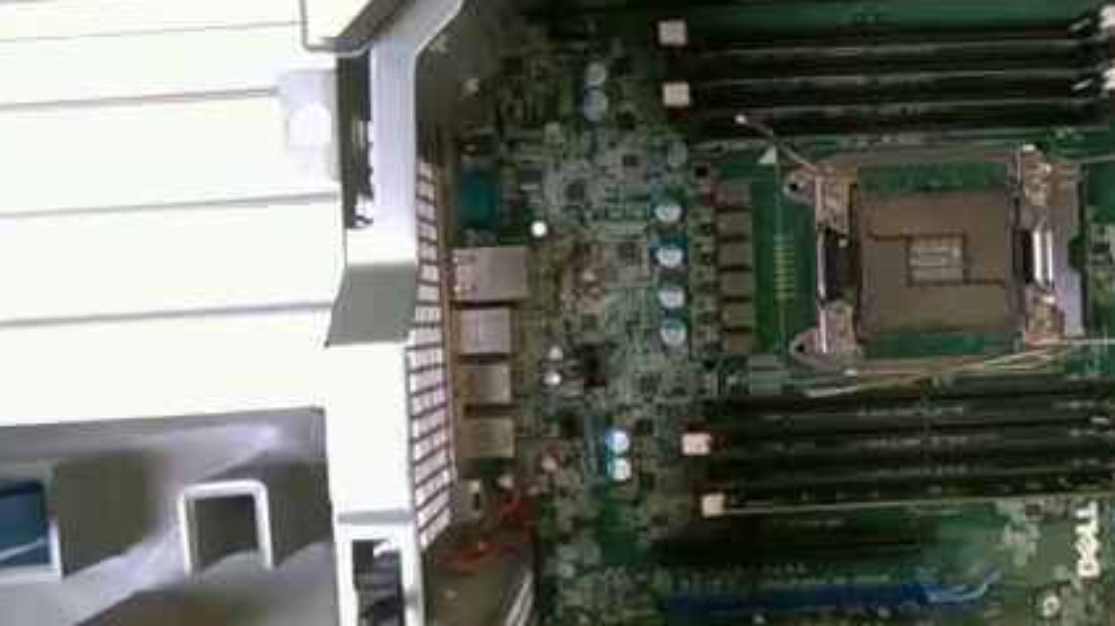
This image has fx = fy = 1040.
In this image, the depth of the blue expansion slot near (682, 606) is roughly 14.1 in.
